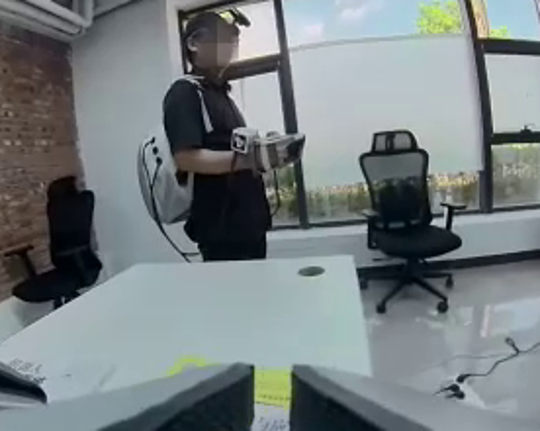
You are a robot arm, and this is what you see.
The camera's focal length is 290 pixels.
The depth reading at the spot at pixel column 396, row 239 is 6 ft.
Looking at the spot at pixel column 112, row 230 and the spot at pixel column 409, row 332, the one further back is the spot at pixel column 112, row 230.
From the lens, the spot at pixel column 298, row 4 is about 8 ft away.
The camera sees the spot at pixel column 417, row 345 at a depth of 4 ft.
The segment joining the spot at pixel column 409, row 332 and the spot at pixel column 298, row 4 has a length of 9 ft.
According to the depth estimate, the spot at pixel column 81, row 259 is 6 ft from the camera.
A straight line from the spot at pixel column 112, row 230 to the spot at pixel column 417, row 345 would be 9 ft long.
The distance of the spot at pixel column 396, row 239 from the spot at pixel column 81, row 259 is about 7 ft.
